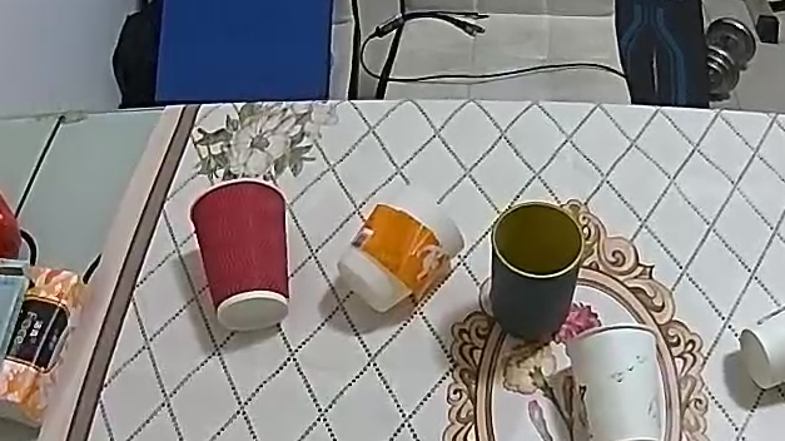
Suppose the dark green cup located at (535,268) and the red paper cup located at (244,254) trade spots. Would the dark green cup located at (535,268) then be the one farther right in the image?
no

Suppose something hits the orange cup located at (393,254) on the side next to the dark green cup located at (535,268). Does the orange cup located at (393,254) move right or left in the image?
left

Would the white cup located at (614,391) be on the right or left hand side of a person facing the camera head-on?
left

If the white cup located at (614,391) stays put and the red paper cup located at (244,254) is nudged sideways toward it, is the red paper cup located at (244,254) nudged left or right?
right

